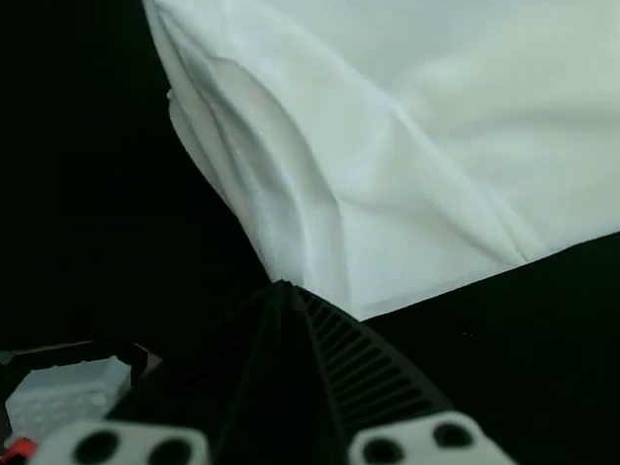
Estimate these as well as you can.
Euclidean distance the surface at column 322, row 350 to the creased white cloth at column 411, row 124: 3.1 in
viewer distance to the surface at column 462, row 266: 6.4 in
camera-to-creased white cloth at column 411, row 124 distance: 5.7 in
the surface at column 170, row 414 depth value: 3.4 in
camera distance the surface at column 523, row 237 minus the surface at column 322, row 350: 1.9 in
